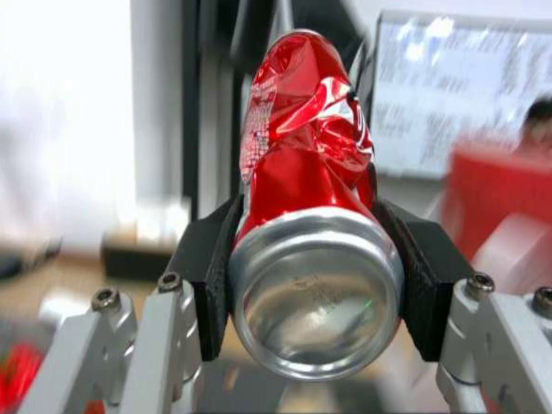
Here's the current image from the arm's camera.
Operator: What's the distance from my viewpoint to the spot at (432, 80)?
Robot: around 227.9 cm
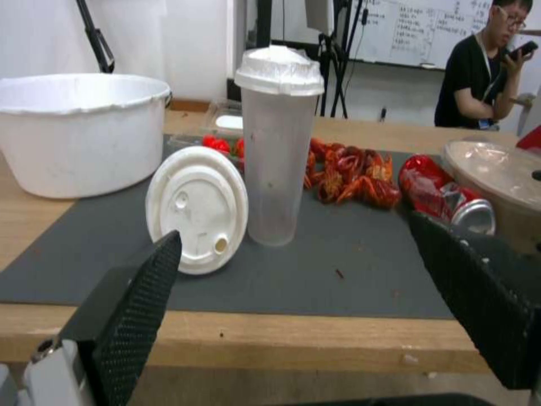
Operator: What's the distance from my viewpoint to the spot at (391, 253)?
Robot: around 30.9 cm
